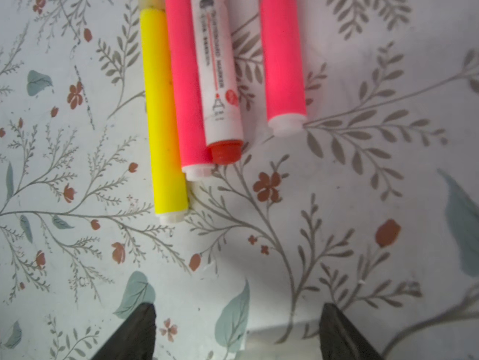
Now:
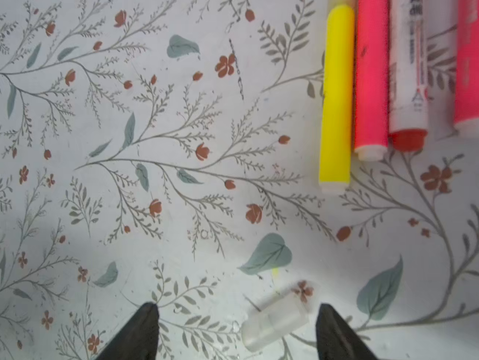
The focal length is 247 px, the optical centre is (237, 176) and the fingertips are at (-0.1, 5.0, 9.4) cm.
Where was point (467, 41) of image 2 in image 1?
[261, 27]
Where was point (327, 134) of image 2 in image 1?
[154, 160]
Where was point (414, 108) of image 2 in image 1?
[215, 117]
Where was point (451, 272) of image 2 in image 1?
[292, 290]
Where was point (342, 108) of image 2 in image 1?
[164, 126]
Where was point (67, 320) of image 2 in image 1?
out of view
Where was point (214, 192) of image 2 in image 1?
[84, 235]
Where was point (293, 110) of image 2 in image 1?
[136, 134]
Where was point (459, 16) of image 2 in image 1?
out of view
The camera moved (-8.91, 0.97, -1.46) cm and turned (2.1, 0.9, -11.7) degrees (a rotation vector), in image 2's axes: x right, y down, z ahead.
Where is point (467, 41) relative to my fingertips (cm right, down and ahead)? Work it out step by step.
Match in image 1: (261, 27)
Lens distortion: small
Without the rotation = (261, 27) rotated by (-2.1, -0.9, 11.7) degrees = (285, 47)
Shift in x = 285 - 467 = -182 px
Pixels from centre = 285 - 237 = 48 px
Depth = (focal length · move right - pixels from centre · move ahead) / shift = (247 · (-8.91) - 48 · (-1.46)) / (-182) = (-2200.77 - (-70.08)) / (-182) = -2130.69 / (-182) = 11.7 cm
Right of the camera ≈ 10.9 cm
Down from the camera ≈ -6.0 cm
Offset = (right, down, depth) - fingertips = (10.9, -6.0, 11.7) - (-0.1, 5.0, 9.4) = (11.0, -11.0, 2.3) cm
Would the fingertips close on that exact spot? no
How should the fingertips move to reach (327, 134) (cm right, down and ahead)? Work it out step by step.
Match in image 1: (154, 160)
Lens distortion: small
Without the rotation = (154, 160) rotated by (-2.1, -0.9, 11.7) degrees = (154, 152)
Shift in x = 154 - 327 = -173 px
Pixels from centre = 154 - 237 = -83 px
Depth = (focal length · move right - pixels from centre · move ahead) / shift = (247 · (-8.91) - (-83) · (-1.46)) / (-173) = (-2200.77 - 121.18) / (-173) = -2321.95 / (-173) = 13.4 cm
Right of the camera ≈ 4.8 cm
Down from the camera ≈ -2.1 cm
Offset = (right, down, depth) - fingertips = (4.8, -2.1, 13.4) - (-0.1, 5.0, 9.4) = (4.9, -7.1, 4.0) cm
Would the fingertips close on that exact spot? no
